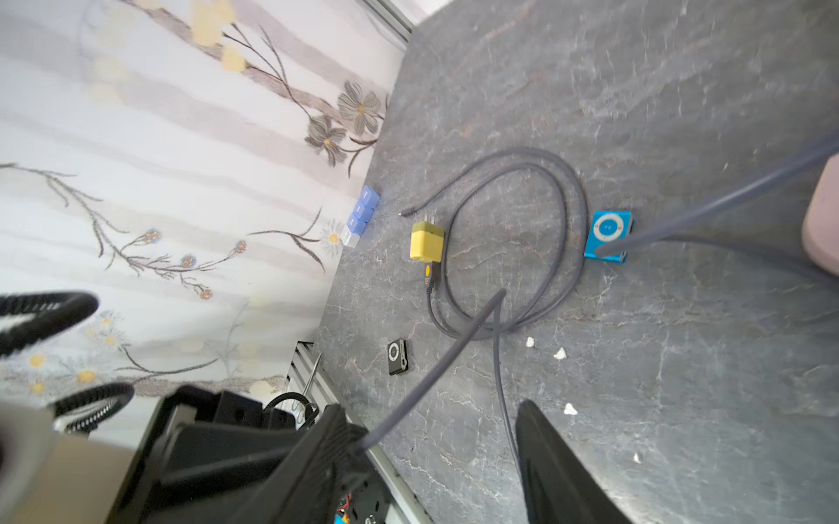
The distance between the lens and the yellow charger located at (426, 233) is 15.5 in.
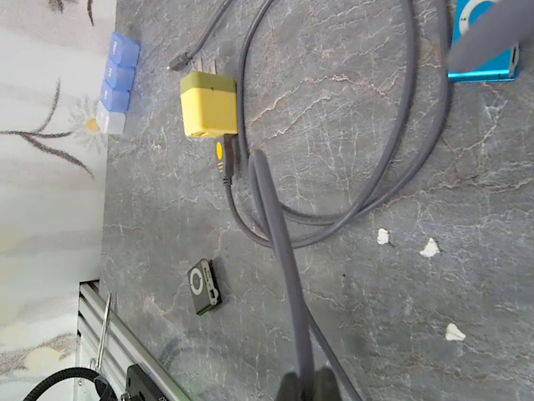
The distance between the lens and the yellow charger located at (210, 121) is 12.1 in.
